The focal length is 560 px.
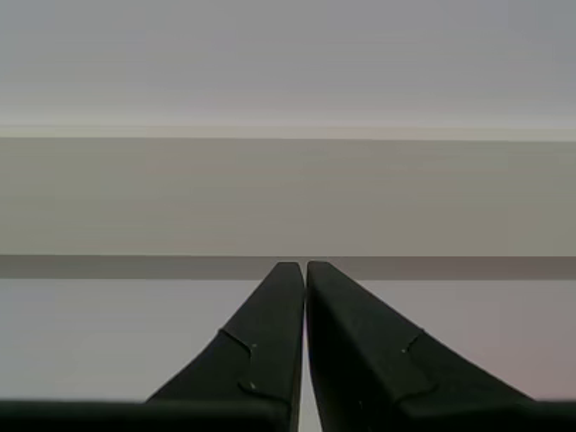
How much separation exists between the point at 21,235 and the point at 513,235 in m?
0.419

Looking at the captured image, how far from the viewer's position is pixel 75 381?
1.741 ft

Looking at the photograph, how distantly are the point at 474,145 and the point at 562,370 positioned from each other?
25.8 centimetres

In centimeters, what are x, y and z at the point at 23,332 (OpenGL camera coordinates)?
(-24.9, -10.9, -50.6)

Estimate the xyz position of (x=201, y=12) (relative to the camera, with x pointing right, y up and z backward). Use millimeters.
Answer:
(-66, 157, -414)

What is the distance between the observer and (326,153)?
0.447m

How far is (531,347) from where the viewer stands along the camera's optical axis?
0.545 meters

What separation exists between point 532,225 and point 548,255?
34 millimetres

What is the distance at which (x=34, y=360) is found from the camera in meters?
0.519

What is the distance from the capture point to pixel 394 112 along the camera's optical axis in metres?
0.455

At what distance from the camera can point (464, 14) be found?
430mm

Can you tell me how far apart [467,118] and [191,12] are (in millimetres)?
238

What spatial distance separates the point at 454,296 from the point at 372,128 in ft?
0.585

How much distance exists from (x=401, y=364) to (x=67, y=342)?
1.672ft

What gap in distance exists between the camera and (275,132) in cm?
44.4

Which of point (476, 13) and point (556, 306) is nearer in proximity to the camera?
point (476, 13)

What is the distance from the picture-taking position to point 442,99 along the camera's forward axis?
45.4 cm

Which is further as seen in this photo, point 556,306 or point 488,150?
point 556,306

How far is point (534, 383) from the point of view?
56.0cm

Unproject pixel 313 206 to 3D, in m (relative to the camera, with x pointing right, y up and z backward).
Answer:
(0.020, 0.009, -0.464)

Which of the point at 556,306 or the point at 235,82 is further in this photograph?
the point at 556,306
